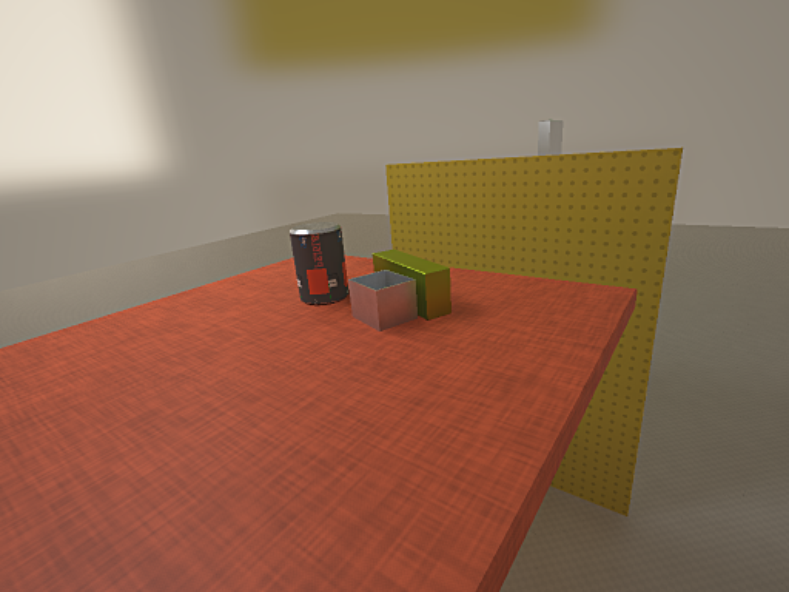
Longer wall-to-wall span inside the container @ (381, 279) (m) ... 0.063 m
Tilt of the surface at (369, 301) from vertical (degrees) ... 0 deg
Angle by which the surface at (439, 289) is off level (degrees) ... 90 deg
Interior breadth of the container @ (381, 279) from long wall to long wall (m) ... 0.055 m
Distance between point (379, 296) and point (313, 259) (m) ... 0.139 m
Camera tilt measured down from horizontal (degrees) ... 19 deg
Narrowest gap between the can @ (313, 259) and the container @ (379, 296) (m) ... 0.061 m
